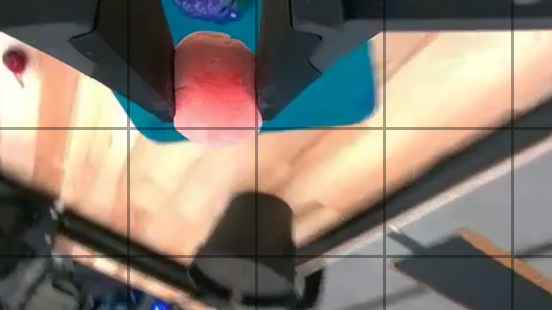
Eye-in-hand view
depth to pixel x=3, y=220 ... 51.0 centimetres
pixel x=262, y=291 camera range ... 42.3 centimetres
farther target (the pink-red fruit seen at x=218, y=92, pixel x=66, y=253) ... Pixel x=66, y=253
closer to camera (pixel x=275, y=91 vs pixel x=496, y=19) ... Pixel x=496, y=19
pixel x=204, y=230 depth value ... 53.0 centimetres
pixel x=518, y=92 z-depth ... 28.7 centimetres
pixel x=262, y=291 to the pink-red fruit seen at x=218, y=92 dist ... 37.0 centimetres
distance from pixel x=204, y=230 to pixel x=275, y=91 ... 47.4 centimetres
